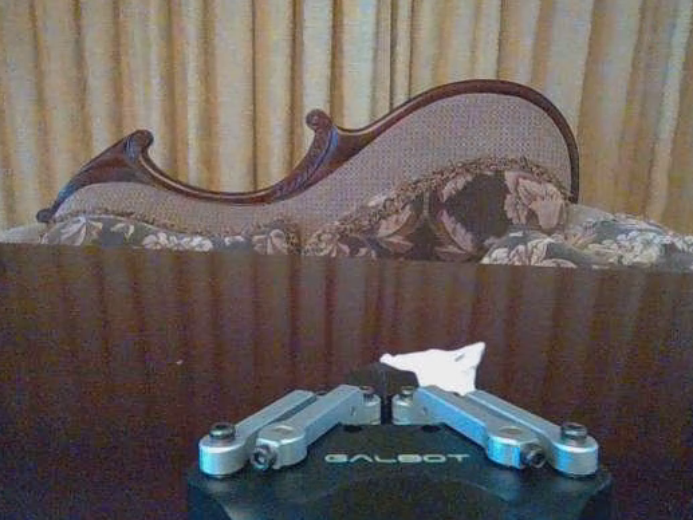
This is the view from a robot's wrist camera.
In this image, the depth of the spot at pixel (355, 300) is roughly 37 cm.
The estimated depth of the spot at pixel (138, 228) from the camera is 148 cm.
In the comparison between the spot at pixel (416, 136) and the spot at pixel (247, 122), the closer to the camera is the spot at pixel (416, 136).
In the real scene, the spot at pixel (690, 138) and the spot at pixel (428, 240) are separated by 147 cm, point to point.
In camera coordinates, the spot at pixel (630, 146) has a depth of 213 cm.
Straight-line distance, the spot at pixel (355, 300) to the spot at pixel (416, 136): 130 cm.
